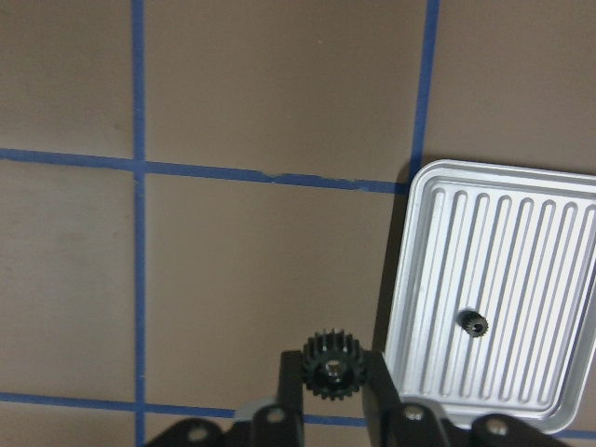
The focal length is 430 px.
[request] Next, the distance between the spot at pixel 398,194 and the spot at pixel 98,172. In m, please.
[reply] 0.265
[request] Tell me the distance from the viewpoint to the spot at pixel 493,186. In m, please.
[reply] 0.384
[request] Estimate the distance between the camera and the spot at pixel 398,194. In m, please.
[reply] 0.387
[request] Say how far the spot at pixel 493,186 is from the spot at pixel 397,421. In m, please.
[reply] 0.322
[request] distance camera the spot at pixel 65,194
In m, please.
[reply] 0.383
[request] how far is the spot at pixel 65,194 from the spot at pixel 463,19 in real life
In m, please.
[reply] 0.371
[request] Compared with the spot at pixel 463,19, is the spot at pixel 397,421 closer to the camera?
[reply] yes
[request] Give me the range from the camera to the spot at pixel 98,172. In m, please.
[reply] 0.379
